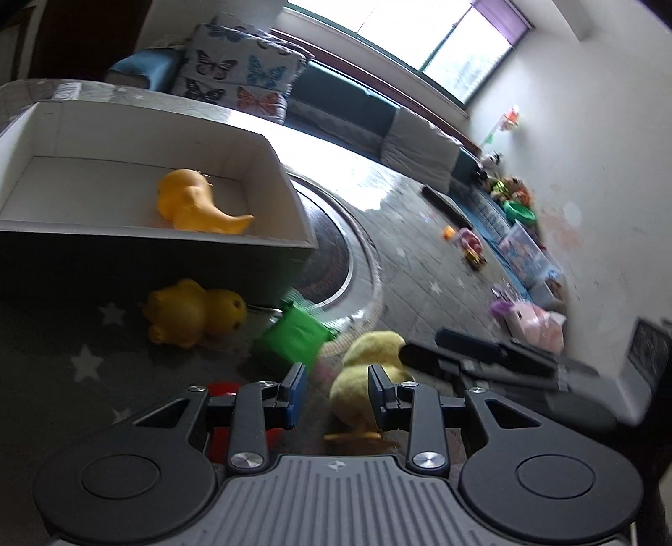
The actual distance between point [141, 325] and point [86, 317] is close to 4 cm.
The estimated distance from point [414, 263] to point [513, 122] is 239 cm.
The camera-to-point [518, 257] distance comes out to 172 cm.
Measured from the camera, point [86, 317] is 15 cm away.
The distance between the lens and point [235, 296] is 19 cm.
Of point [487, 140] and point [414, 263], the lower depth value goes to point [414, 263].
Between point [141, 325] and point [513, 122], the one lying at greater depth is point [513, 122].
